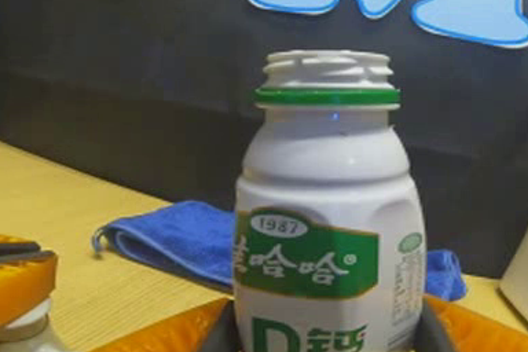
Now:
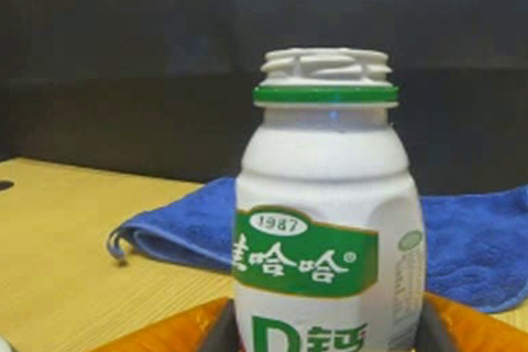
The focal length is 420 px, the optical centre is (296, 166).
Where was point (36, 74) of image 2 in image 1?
[45, 66]
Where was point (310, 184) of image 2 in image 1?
moved
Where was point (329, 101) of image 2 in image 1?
moved
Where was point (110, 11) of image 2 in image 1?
[133, 29]
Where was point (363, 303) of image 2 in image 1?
moved
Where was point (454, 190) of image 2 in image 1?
hidden
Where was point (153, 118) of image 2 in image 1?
[143, 135]
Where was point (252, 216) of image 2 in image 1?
moved
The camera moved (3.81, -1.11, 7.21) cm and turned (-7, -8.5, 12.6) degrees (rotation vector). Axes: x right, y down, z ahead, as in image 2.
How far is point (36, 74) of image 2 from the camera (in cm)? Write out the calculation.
In image 1: (45, 66)
Lens distortion: too large to triangulate
Estimated depth ≈ 53.2 cm
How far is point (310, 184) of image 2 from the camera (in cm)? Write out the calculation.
In image 1: it moved, so can't triangulate
Estimated depth ≈ 10.2 cm
